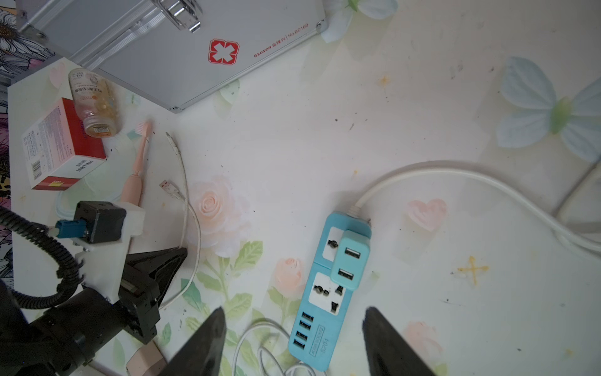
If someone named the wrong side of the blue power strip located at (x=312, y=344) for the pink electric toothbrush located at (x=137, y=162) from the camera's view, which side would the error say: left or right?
Right.
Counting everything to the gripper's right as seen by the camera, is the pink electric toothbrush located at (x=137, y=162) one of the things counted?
No.
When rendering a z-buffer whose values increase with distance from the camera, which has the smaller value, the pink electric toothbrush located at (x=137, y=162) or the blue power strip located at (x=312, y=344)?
The blue power strip.
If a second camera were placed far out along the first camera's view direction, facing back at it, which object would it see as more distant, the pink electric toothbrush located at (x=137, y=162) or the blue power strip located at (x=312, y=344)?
The blue power strip.
